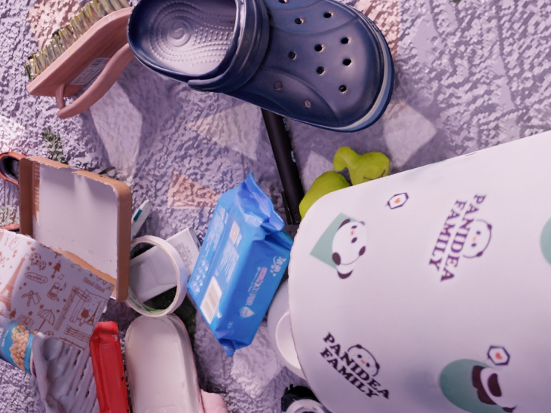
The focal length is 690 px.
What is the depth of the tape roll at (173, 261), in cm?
72.4
